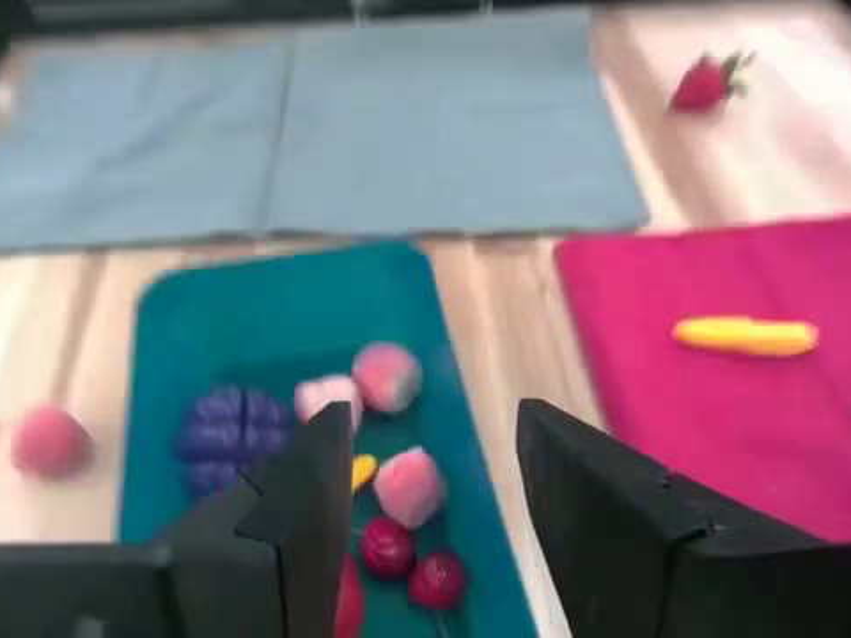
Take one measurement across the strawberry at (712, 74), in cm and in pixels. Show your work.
Real span ≈ 3.3 cm
Edge pixels: (711, 57), (714, 106)
Apparent span = sqrt((714 - 711)^2 + (106 - 57)^2) = 49 px
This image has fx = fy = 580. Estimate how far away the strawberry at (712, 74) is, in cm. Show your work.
Depth = focal length * real span / apparent span = 580 * 3.3 / 49 = 39.1 cm
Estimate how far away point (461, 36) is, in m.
0.459
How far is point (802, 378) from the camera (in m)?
0.279
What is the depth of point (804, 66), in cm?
44.3
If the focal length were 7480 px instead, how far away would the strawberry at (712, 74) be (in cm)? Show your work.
Depth = focal length * real span / apparent span = 7480 * 3.3 / 49 = 503.8 cm
